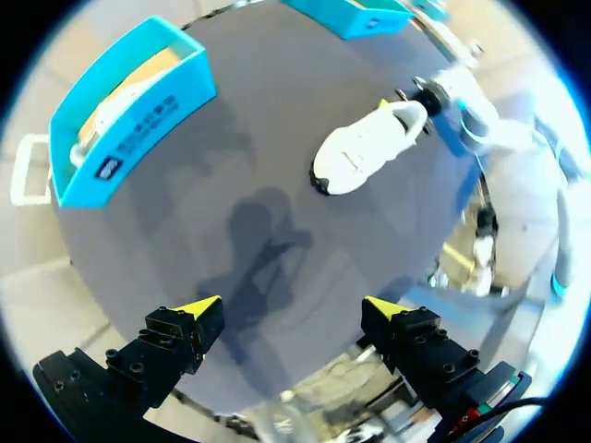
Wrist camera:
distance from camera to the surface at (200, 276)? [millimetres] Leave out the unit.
337
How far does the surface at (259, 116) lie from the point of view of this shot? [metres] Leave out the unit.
0.339
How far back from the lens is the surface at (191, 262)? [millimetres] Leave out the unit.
332
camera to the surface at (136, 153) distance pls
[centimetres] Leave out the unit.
26.8
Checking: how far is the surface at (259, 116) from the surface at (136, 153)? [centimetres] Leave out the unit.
26.2
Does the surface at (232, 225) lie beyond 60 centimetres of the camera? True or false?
False.
